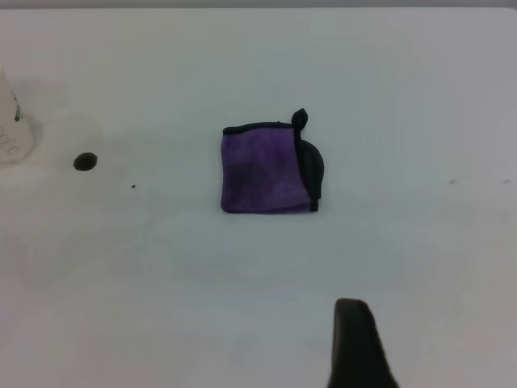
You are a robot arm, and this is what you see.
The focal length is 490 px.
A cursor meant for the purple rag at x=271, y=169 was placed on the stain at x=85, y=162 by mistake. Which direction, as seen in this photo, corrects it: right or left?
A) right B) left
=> A
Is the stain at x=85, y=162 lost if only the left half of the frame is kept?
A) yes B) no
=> B
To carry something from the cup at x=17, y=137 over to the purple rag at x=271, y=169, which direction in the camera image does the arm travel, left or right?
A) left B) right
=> B
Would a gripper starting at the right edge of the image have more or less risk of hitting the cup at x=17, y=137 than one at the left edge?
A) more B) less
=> B
